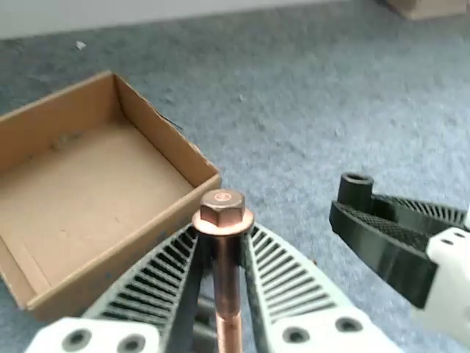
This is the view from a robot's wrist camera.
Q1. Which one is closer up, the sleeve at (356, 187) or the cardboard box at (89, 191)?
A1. The sleeve.

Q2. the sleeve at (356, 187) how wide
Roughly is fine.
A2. 19 mm.

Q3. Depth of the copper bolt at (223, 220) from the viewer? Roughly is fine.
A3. 117 mm.

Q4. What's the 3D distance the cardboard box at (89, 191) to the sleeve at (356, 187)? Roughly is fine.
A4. 225 mm.

